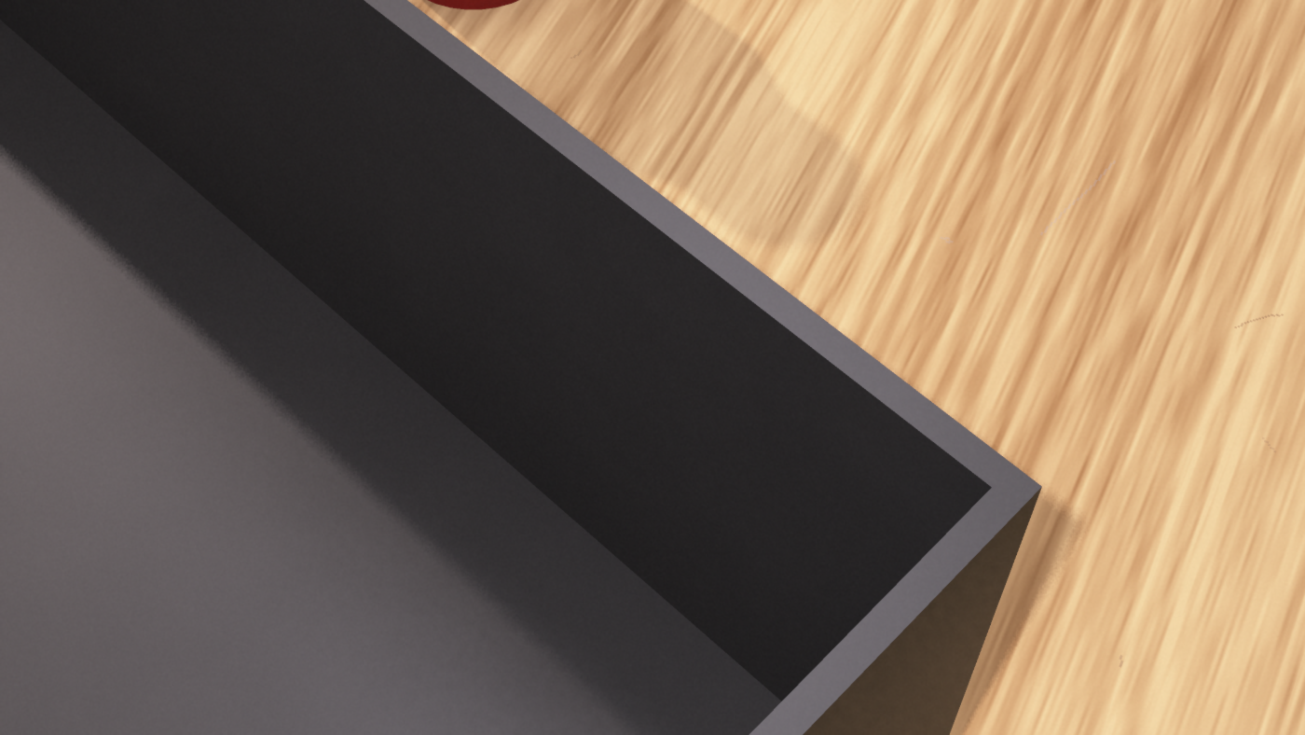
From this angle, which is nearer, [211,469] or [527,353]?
[527,353]

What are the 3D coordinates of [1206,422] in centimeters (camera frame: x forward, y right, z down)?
(39.1, 11.4, 1.1)

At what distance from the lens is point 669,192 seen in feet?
1.384

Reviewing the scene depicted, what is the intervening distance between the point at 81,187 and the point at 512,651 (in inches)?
5.80

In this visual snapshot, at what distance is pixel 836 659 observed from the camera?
0.766ft

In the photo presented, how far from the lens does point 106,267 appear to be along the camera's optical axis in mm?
407

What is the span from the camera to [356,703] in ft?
1.162

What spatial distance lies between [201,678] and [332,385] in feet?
0.220

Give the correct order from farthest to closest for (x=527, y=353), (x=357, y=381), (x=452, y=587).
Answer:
1. (x=357, y=381)
2. (x=452, y=587)
3. (x=527, y=353)

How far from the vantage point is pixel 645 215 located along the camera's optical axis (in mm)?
269

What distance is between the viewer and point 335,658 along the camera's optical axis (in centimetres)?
35.9

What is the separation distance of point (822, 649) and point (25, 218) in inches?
8.03

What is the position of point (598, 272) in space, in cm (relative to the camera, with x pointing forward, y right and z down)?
(29.2, -0.8, -1.5)

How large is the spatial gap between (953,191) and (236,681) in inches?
7.34

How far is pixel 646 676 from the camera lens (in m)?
0.357

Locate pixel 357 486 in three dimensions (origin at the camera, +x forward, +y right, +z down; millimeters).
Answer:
(379, -59, 24)

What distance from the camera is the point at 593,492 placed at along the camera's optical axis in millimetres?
357

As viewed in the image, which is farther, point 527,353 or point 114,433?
point 114,433

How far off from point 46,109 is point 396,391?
0.112 meters

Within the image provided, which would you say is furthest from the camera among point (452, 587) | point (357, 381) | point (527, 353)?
point (357, 381)

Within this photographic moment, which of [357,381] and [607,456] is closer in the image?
[607,456]

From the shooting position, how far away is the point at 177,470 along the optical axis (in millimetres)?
380

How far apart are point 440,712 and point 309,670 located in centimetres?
2.7
